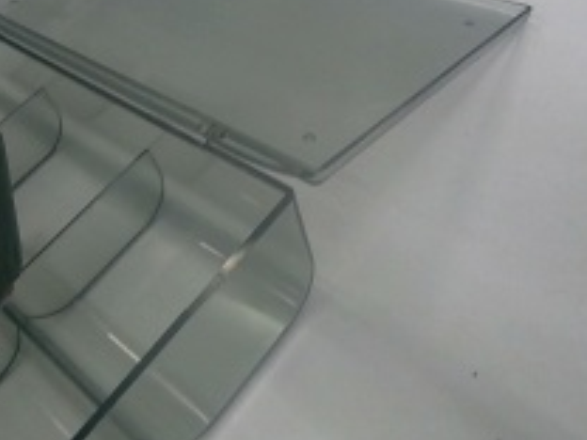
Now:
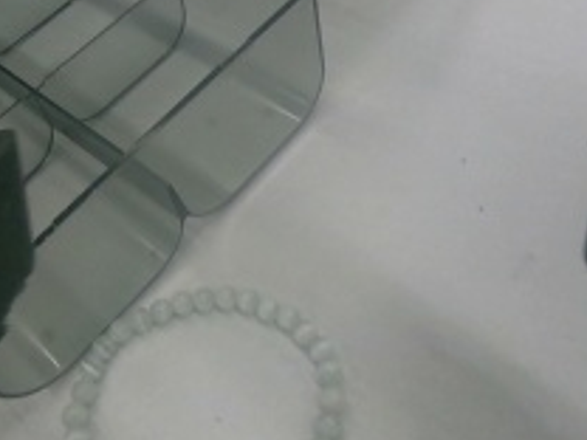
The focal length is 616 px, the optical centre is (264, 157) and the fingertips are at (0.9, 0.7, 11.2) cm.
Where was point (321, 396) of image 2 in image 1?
out of view
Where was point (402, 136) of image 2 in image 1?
[403, 340]
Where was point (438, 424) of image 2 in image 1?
out of view
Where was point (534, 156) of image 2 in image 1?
[556, 370]
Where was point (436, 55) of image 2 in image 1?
[439, 231]
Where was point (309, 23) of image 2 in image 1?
[292, 231]
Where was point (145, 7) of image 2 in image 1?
[125, 177]
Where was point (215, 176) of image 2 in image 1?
[194, 405]
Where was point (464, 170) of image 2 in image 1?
[475, 387]
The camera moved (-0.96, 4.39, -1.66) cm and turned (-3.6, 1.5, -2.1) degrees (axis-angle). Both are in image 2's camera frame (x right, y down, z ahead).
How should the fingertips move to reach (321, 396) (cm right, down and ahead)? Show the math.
Match in image 1: out of view, so can't triangulate
Estimated depth ≈ 13.9 cm
Right of the camera = (x - centre x) · depth / focal length = (321 - 264) · 13.9 / 616 = 1.3 cm
Down from the camera = (y - centre y) · depth / focal length = (396 - 157) · 13.9 / 616 = 5.4 cm
From the fingertips = (right, down, depth) - fingertips = (1.3, 5.4, 13.9) - (0.9, 0.7, 11.2) = (0.4, 4.7, 2.7) cm
Between the fingers? no
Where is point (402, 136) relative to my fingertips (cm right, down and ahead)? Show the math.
Match in image 1: (403, 340)
Lens distortion: small
Without the rotation = (403, 340) rotated by (3.6, -1.5, 2.1) degrees = (378, 302)
Disparity in y = 302 - 136 = 166 px
Pixels from centre = 302 - 157 = 145 px
Depth = (focal length · move down - pixels from centre · move ahead) / disparity = (616 · 4.39 - 145 · (-1.66)) / 166 = (2704.24 - (-240.7)) / 166 = 2944.94 / 166 = 17.7 cm
Right of the camera = (x - centre x) · depth / focal length = (402 - 264) · 17.7 / 616 = 4.0 cm
Down from the camera = (y - centre y) · depth / focal length = (136 - 157) · 17.7 / 616 = -0.6 cm
From the fingertips = (right, down, depth) - fingertips = (4.0, -0.6, 17.7) - (0.9, 0.7, 11.2) = (3.1, -1.3, 6.5) cm
Between the fingers? no
